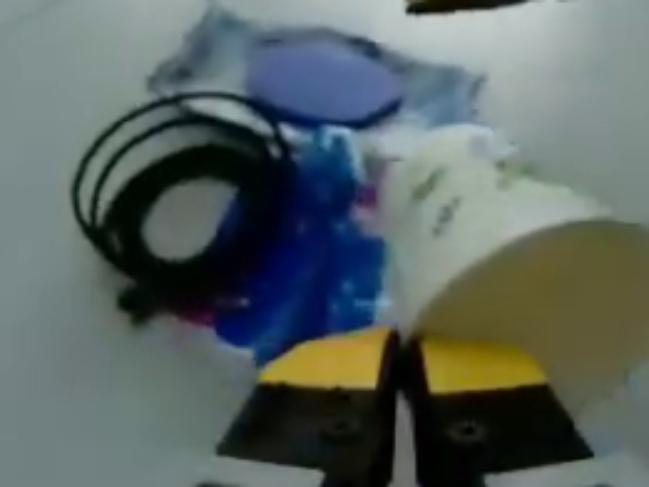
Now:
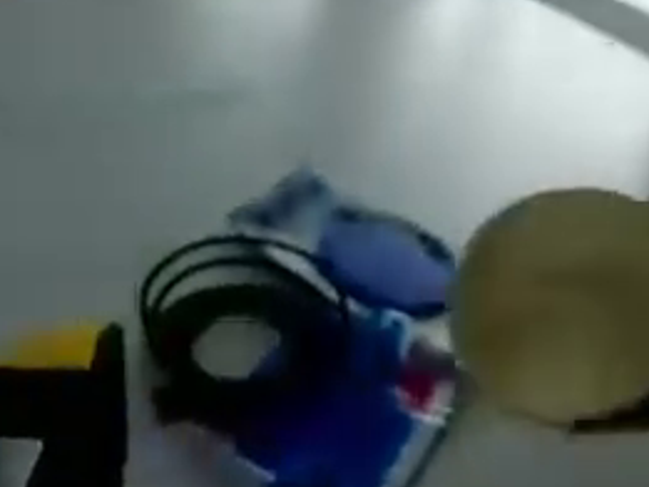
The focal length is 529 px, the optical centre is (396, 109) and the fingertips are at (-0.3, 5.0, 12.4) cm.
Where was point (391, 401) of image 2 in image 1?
[357, 226]
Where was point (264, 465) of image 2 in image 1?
[245, 344]
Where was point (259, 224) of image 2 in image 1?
[179, 80]
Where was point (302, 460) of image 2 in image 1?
[282, 321]
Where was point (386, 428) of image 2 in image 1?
[359, 257]
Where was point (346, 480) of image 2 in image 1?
[333, 326]
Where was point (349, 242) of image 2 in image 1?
[275, 68]
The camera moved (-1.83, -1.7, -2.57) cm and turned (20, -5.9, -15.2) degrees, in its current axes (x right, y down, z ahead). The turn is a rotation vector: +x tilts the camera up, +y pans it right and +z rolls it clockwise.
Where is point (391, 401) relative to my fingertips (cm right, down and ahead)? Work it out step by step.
Same point in image 1: (357, 226)
Lens distortion: noticeable, but triangulation still works here
Corrected for the turn = (357, 226) rotated by (-20, 5.9, 15.2) degrees = (349, 432)
Disparity in x = 349 − 391 = -42 px
Pixels from centre = 349 − 396 = -47 px
Depth = (focal length × move right − pixels from centre × move ahead) ÷ disparity = (529 × (-1.83) − (-47) × (-2.57)) ÷ (-42) = (-968.07 − 120.79) ÷ (-42) = -1088.86 ÷ (-42) = 25.9 cm
Right of the camera ≈ -0.3 cm
Down from the camera ≈ 16.0 cm
From the fingertips = (right, down, depth) − fingertips = (-0.3, 16.0, 25.9) − (-0.3, 5.0, 12.4) = (0.0, 11.0, 13.5) cm
If I closed now, would that point be between the fingertips? no
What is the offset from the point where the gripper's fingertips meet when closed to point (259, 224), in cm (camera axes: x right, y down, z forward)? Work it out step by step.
Same point in image 1: (179, 80)
Lens distortion: too large to triangulate
Depth ≈ 36.3 cm
Right of the camera ≈ -9.8 cm
Down from the camera ≈ 8.2 cm
From the fingertips = (right, down, depth) − fingertips = (-9.8, 8.2, 36.3) − (-0.3, 5.0, 12.4) = (-9.5, 3.2, 23.9) cm
If I closed now, would that point be between the fingertips? no
